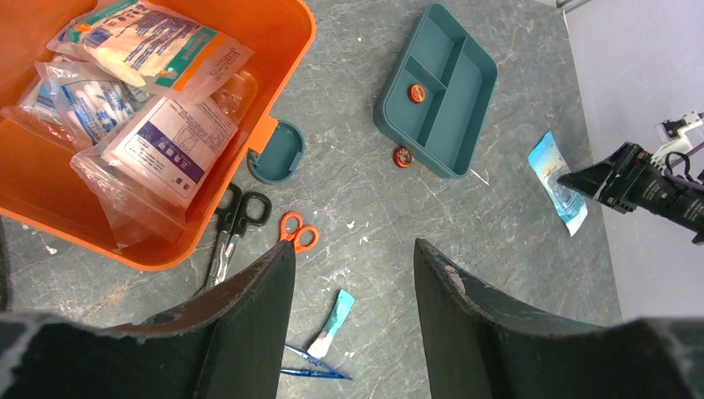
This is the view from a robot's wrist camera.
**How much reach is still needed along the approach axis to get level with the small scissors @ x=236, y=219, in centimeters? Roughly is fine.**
12 cm in the pointing direction.

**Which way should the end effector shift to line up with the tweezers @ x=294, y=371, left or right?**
That's left.

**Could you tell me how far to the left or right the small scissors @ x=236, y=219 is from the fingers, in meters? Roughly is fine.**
Just about 0.11 m left.

